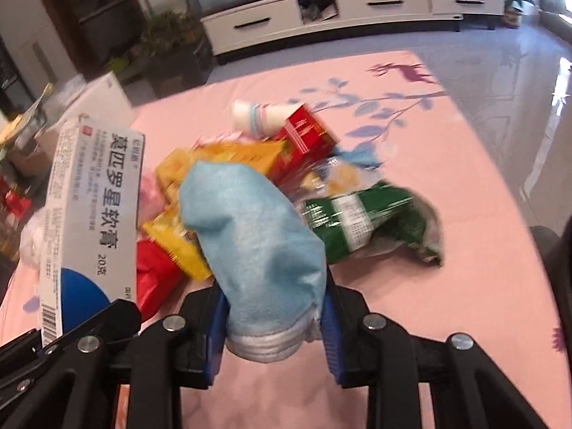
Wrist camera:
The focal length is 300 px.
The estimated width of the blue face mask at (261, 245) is 0.037 m.
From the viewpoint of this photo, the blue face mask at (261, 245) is 0.091 m away.
